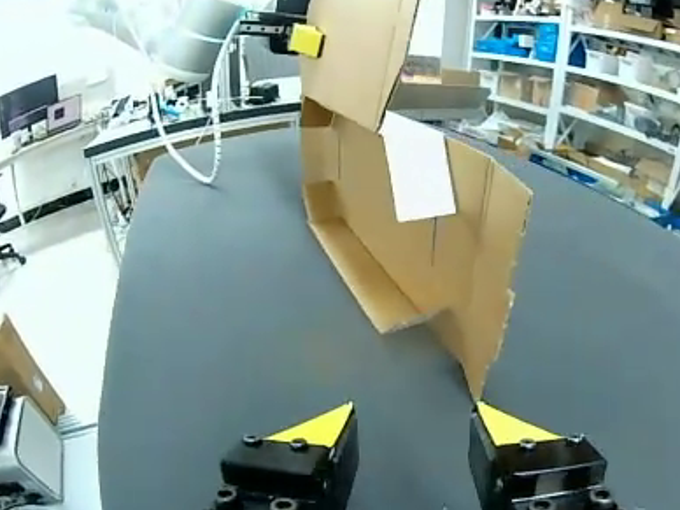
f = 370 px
**Of the two, the spot at pixel (307, 270) and the spot at pixel (297, 63), which is closest to the camera?**
The spot at pixel (307, 270)

**Tell me the distance between the camera and the spot at pixel (631, 283).**
289 mm

**how far away is the spot at pixel (537, 346) from the camera in this shot**
230 mm

**In terms of distance to the camera, which is greater: the spot at pixel (510, 86) or the spot at pixel (349, 246)?**
The spot at pixel (510, 86)

